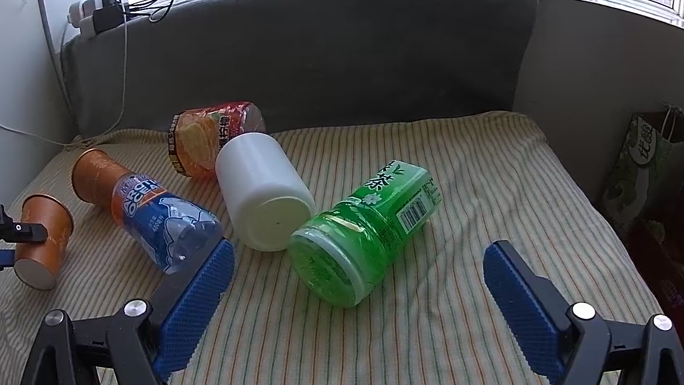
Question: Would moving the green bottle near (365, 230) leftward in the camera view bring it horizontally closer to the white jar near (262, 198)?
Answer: Yes

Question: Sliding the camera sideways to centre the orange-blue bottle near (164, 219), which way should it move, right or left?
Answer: Left

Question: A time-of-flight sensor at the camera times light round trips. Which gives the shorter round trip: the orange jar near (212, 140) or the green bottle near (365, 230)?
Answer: The green bottle

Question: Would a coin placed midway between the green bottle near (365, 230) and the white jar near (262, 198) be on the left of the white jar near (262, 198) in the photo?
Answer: No

